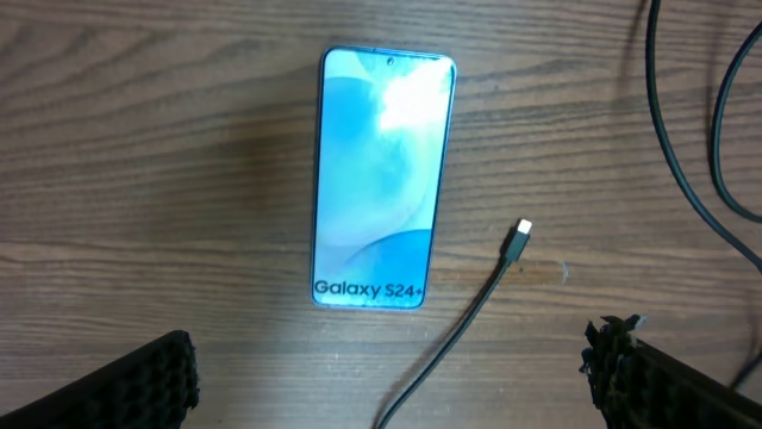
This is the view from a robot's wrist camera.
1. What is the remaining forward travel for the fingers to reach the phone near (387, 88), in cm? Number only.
15.6
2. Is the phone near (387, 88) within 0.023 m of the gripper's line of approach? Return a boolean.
False
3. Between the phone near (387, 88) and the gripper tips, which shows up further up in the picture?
The phone near (387, 88)
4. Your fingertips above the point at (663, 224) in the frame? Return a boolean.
False
